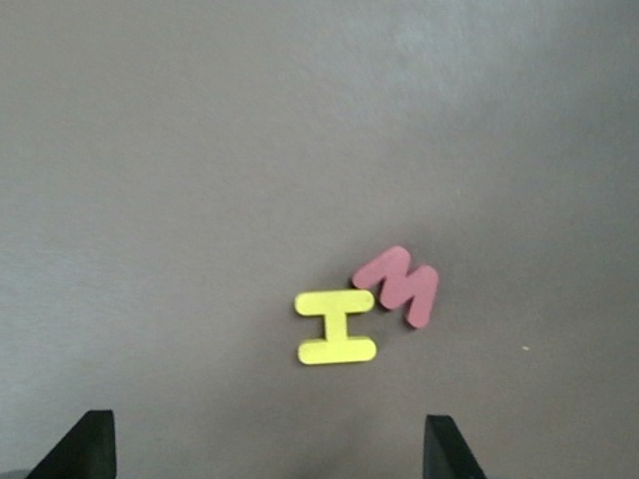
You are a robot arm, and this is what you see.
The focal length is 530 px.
The photo places the point at (20, 54) at a depth of 21.4cm.
In the real scene, the point at (61, 138) and the point at (406, 275) are separated by 15.5cm, point to point.
The distance from the point at (431, 149) to the point at (371, 167) is 2.6cm.
In camera coordinates, the point at (61, 138) has a depth of 21.6cm.
The depth of the point at (196, 359) is 22.1cm.
The point at (371, 167) sits 22.1cm from the camera.
The range from the camera to the point at (431, 149) is 22.1cm.
